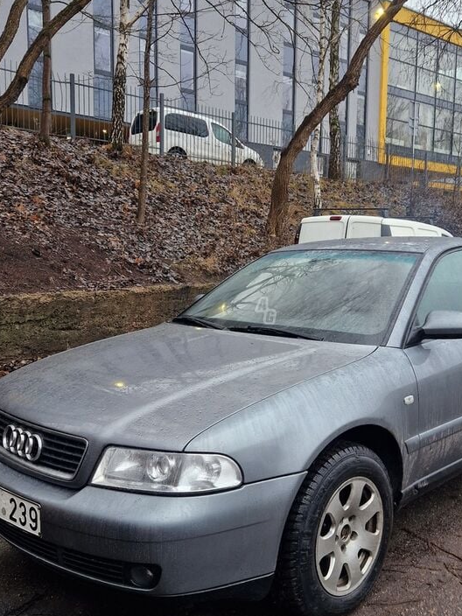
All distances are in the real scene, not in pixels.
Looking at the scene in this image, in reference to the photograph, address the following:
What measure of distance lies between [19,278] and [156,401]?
18.3 feet

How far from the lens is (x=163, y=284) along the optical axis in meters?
8.49

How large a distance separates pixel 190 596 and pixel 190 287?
643cm

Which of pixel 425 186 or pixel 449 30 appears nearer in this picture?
pixel 449 30

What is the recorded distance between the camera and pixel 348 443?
8.54 ft

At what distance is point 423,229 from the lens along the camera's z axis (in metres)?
8.87

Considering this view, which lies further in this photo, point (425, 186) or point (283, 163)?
point (425, 186)

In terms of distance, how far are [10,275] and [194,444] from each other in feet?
19.5

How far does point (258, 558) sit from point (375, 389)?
876mm

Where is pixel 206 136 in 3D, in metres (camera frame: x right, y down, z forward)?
(-0.67, -4.68, 17.44)

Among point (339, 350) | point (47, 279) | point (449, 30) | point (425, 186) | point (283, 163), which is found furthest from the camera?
point (425, 186)

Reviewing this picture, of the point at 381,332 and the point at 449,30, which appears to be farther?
the point at 449,30

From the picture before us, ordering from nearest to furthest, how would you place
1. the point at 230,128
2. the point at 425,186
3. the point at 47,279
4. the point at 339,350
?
the point at 339,350 < the point at 47,279 < the point at 230,128 < the point at 425,186

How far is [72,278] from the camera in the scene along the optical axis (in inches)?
323

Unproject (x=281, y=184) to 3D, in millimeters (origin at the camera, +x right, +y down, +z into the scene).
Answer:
(973, -2382, 12186)

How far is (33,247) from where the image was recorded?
335 inches

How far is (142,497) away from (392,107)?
3484 cm

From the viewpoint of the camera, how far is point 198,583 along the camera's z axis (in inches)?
84.6

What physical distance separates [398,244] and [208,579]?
2.24 meters

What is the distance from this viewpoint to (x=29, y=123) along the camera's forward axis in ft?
49.5

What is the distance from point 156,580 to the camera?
2136 mm

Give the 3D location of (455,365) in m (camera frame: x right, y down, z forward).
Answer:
(1.14, 0.29, 3.17)

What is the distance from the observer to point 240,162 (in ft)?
59.7
